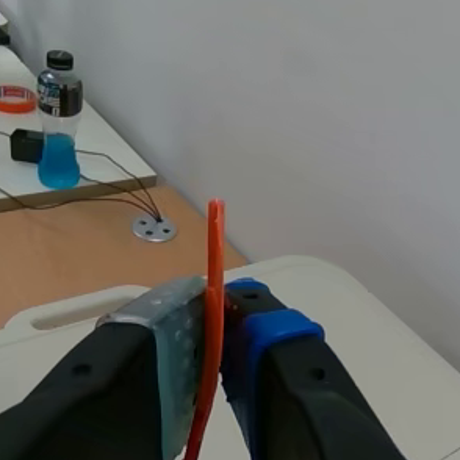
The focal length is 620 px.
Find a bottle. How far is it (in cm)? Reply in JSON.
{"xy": [60, 88], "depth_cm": 92.5}
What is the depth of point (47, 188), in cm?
102.1
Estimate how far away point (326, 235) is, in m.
0.852
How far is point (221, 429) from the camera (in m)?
0.472
